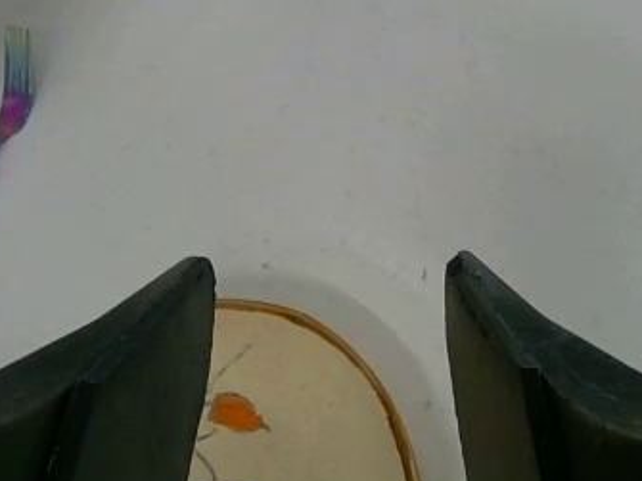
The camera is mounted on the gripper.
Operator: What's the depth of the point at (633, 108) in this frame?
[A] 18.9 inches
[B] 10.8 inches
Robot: B
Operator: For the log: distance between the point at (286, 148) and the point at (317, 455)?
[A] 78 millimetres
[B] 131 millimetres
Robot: B
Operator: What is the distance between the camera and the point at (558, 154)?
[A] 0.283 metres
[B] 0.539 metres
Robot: A
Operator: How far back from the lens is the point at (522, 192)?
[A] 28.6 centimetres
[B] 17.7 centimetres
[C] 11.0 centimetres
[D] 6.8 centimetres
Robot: A
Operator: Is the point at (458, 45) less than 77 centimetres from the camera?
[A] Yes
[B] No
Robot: A
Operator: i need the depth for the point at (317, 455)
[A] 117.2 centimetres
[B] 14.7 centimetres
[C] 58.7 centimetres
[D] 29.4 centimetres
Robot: D
